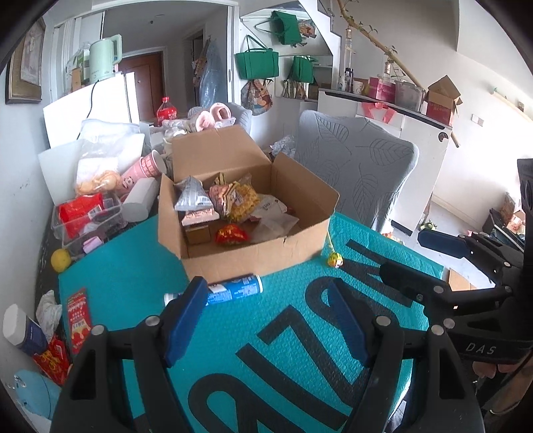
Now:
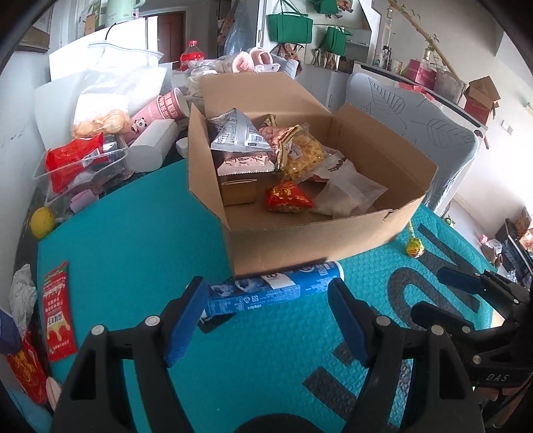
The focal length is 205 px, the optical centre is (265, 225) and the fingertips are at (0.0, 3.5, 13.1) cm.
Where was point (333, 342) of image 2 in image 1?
[257, 328]
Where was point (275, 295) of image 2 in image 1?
[215, 296]
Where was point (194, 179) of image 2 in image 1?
[161, 233]
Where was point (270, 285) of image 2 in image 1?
[212, 291]
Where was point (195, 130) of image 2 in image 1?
[164, 195]
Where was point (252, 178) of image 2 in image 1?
[205, 225]
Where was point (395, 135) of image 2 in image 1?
[310, 175]
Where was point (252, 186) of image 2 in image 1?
[206, 230]
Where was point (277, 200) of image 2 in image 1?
[222, 238]
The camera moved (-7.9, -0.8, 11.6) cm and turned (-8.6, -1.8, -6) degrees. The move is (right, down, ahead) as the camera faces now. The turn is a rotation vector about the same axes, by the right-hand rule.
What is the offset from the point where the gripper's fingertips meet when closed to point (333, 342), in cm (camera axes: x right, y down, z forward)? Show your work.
Match in image 1: (257, 328)
Lens distortion: too large to triangulate
Depth by eye ≈ 16.1 cm
Right of the camera ≈ 6.3 cm
Down from the camera ≈ 11.0 cm
Offset = (right, down, depth) − fingertips = (6.3, 11.0, 16.1) − (0.0, 3.5, 13.1) = (6.3, 7.5, 3.0) cm
Between the fingers? no
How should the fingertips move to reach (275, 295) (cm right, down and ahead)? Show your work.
Match in image 1: (215, 296)
Lens distortion: too large to triangulate
Depth by eye ≈ 16.8 cm
Right of the camera ≈ 0.8 cm
Down from the camera ≈ 6.0 cm
Offset = (right, down, depth) − fingertips = (0.8, 6.0, 16.8) − (0.0, 3.5, 13.1) = (0.8, 2.5, 3.7) cm
Between the fingers? no
